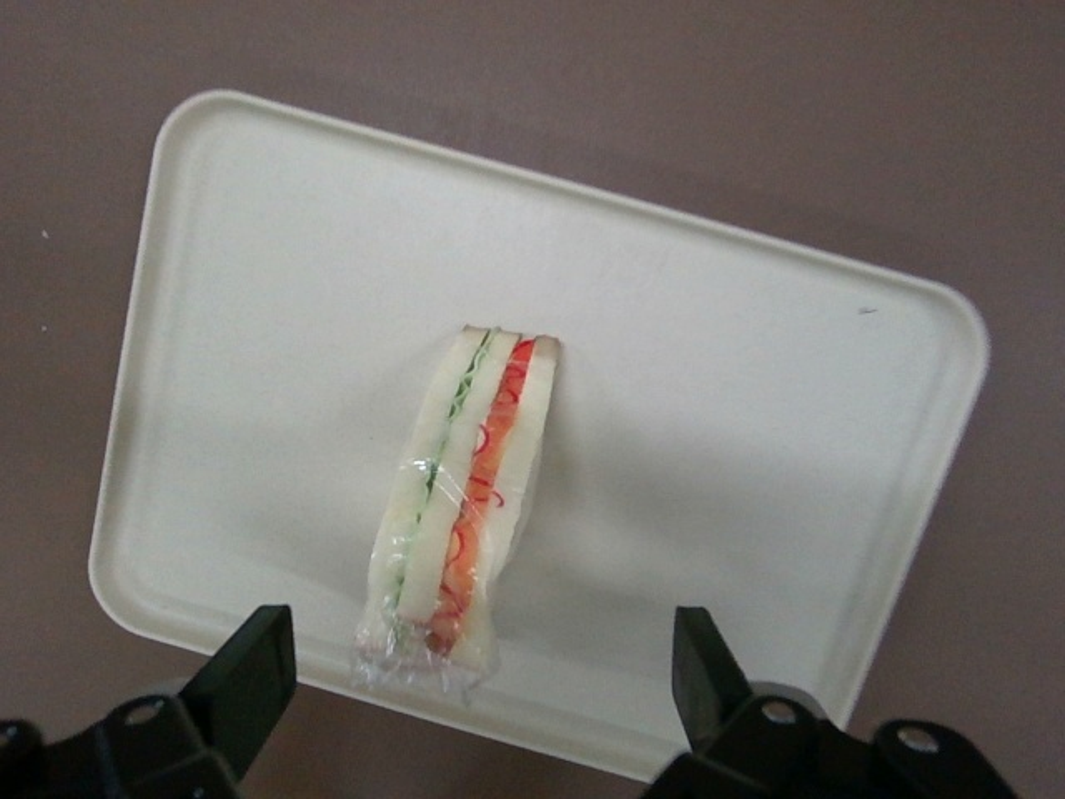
Query: Can the hand, opened 20 cm, get around the tray?
Result: no
Query: The length of the tray is what? Measure in centimeters. Reply in plain English.
Result: The span of the tray along its longest direction is 37.8 cm.
Query: Estimate the camera's range to the tray. Measure in centimeters. Reply in plain English.
Result: In camera coordinates, the tray has a depth of 28.8 cm.
